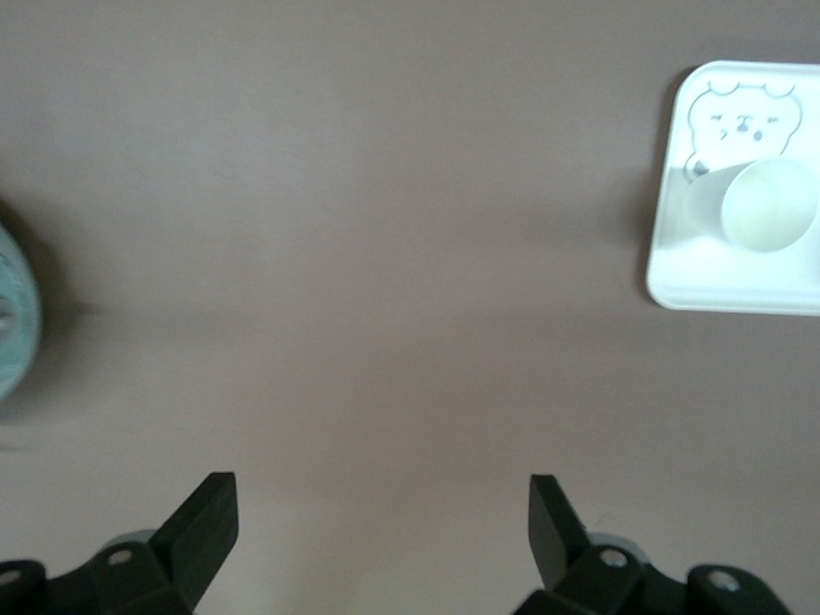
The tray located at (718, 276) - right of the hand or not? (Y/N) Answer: Y
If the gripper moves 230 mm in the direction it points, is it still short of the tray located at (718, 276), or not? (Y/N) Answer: Y
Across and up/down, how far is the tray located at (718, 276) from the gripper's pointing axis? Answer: right: 304 mm, then up: 70 mm
